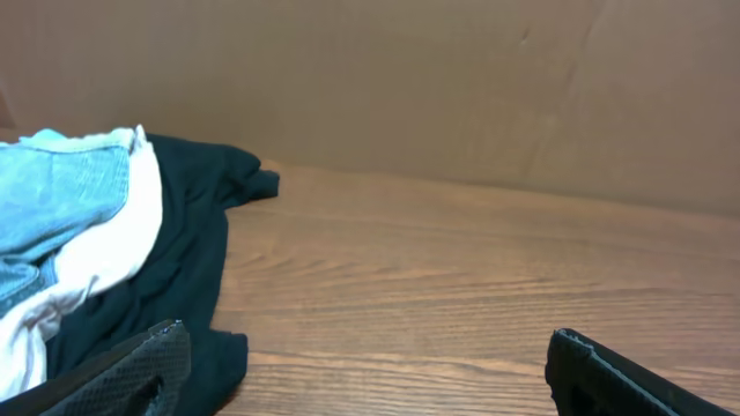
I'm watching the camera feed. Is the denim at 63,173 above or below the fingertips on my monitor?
The denim at 63,173 appears above the fingertips in the 2D image.
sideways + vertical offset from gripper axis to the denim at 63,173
It's 32.8 cm left and 6.7 cm down.
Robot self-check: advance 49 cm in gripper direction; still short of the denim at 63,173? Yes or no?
No.
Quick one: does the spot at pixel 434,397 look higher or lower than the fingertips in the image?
The spot at pixel 434,397 is lower in the image.
